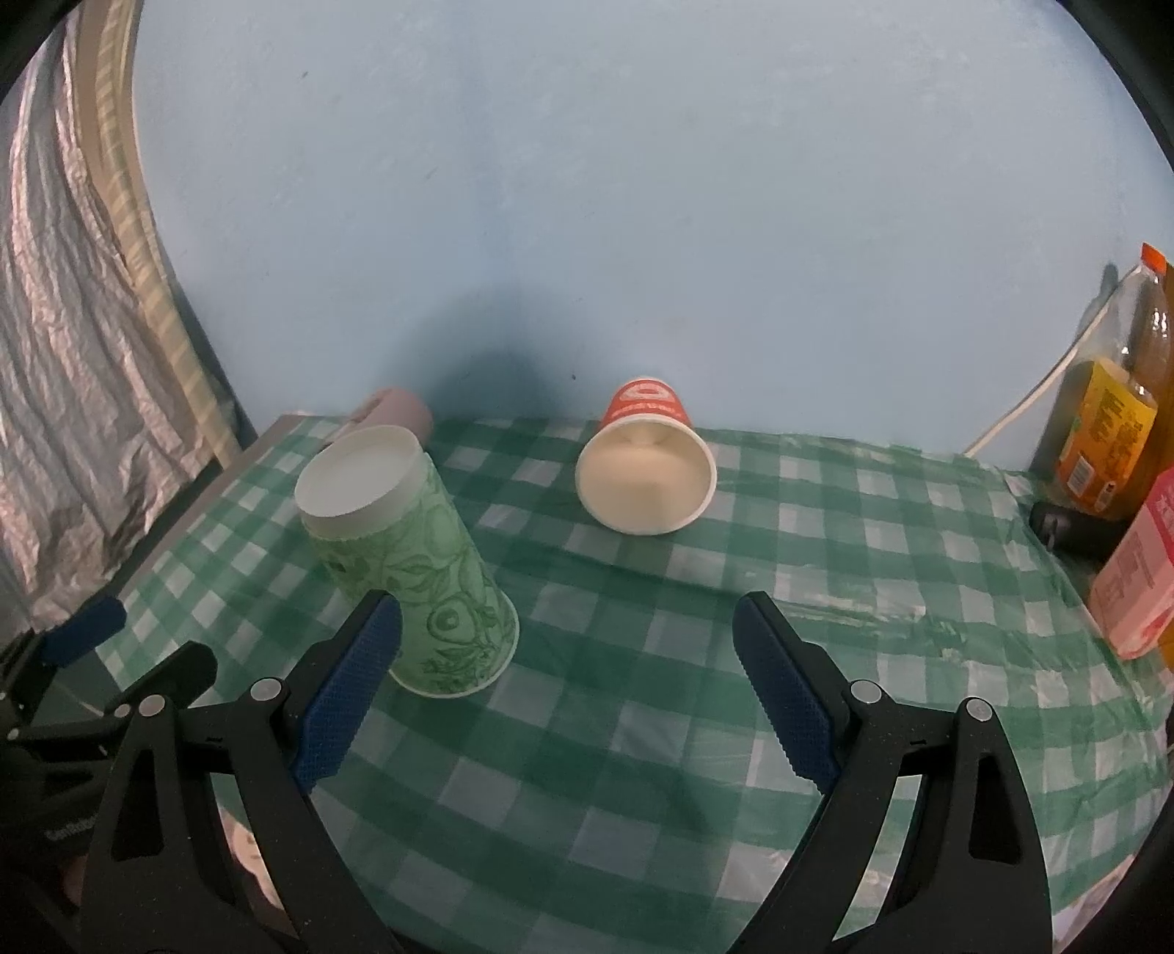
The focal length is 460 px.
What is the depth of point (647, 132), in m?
0.24
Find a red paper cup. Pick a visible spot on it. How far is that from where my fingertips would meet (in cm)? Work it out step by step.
Where the fingertips would meet: pixel (574, 602), depth: about 12.9 cm
Red paper cup: pixel (646, 470), depth: about 32.0 cm
Ahead = object depth - fingertip depth = 32.0 - 12.9 = 19.1 cm
Right of the fingertips: about 5.3 cm
Down from the fingertips: about -4.1 cm
Total distance = sqrt(ahead^2 + right^2 + down^2) = sqrt(19.1^2 + 5.3^2 + (-4.1)^2) = 20.2 cm
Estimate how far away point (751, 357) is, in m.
0.33
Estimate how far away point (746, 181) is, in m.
0.24
